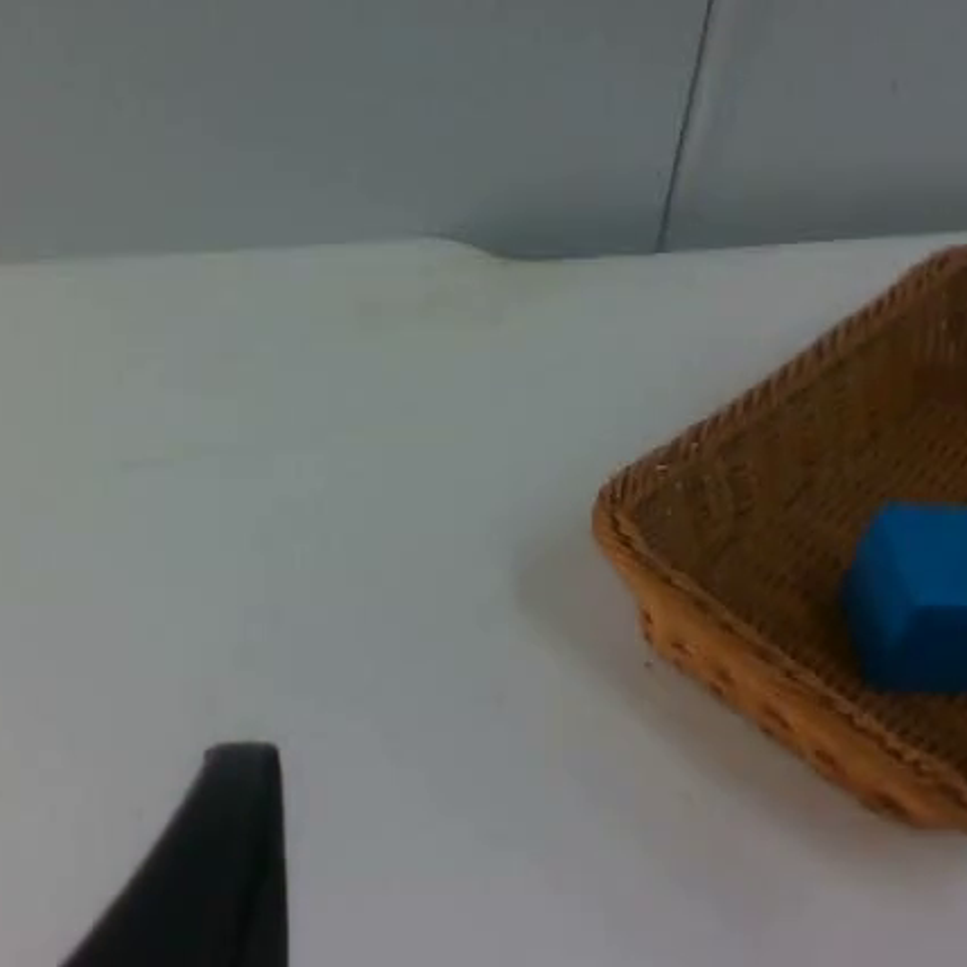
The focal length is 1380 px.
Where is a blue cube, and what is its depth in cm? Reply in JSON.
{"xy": [938, 593], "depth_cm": 50.4}
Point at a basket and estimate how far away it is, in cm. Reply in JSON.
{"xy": [719, 561], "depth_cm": 58.9}
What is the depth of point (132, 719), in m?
0.541
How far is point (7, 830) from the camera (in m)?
0.505
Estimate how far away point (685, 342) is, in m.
0.717
